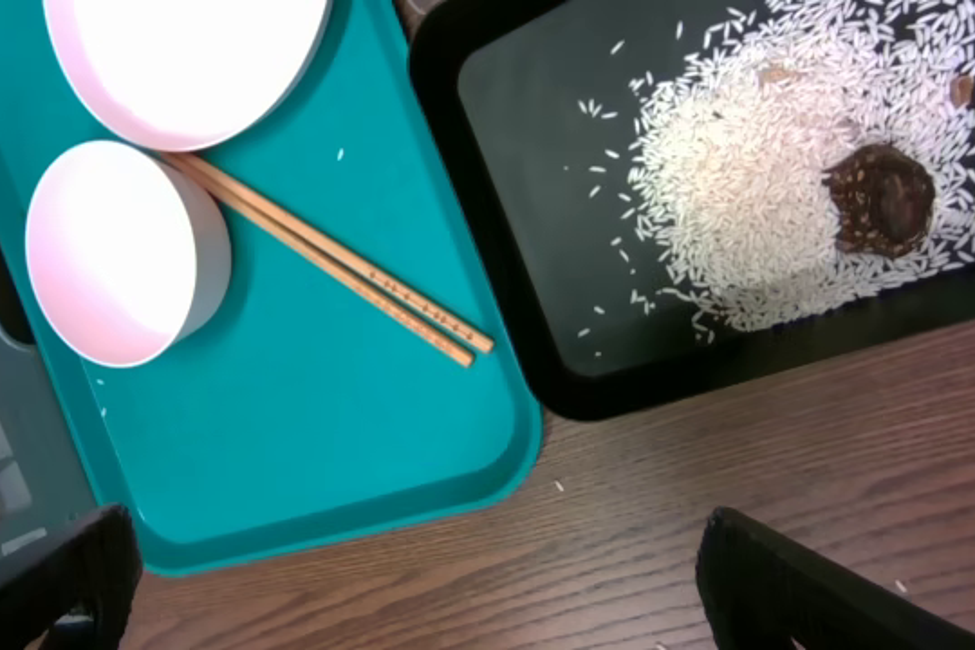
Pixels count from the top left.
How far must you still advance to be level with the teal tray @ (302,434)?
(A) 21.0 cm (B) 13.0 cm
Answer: A
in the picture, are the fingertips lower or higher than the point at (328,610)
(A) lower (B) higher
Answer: B
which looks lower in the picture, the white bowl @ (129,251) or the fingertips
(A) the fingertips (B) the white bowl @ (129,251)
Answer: A
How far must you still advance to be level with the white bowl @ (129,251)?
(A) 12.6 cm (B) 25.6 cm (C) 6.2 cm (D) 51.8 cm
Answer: B
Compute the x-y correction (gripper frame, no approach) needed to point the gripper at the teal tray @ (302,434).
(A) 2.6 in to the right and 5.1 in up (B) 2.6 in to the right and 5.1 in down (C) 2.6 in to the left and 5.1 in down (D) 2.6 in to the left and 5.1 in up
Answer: C
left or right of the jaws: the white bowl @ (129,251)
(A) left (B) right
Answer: A
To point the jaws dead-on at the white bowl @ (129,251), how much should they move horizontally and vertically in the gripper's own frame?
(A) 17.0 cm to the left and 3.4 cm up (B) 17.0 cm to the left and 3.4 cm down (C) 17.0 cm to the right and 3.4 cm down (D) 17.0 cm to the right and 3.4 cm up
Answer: B
